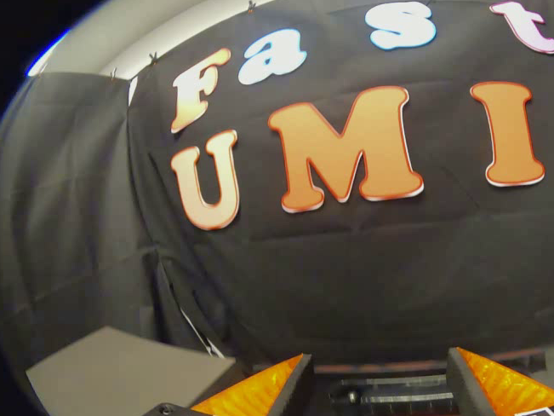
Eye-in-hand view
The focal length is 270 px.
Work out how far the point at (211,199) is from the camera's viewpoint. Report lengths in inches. 34.5 in.
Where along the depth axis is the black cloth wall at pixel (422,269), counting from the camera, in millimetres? 597 mm.
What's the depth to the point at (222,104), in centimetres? 84.4 cm.
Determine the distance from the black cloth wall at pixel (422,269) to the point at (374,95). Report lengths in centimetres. 53.5 cm.
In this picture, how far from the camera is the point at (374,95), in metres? 0.625 m.
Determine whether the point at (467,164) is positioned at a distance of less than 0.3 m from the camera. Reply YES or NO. NO.
